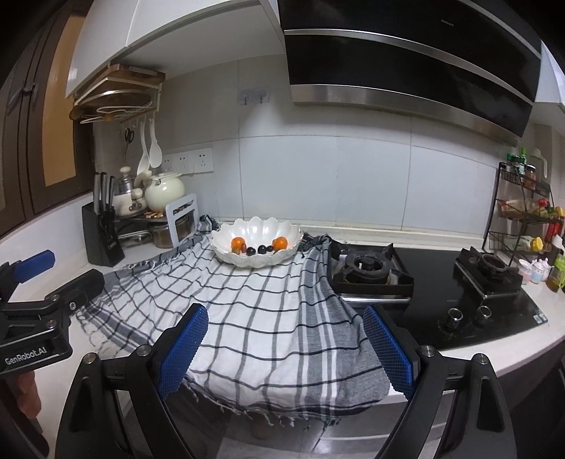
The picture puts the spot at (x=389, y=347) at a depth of 8 centimeters.
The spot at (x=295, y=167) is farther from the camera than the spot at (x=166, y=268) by 13 centimeters.
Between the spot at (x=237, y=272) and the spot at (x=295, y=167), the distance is 39 centimeters.
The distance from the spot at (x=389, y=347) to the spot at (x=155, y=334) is 43 centimeters.
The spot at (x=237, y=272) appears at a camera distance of 58 centimeters.
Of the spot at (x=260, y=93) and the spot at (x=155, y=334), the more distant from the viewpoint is the spot at (x=260, y=93).
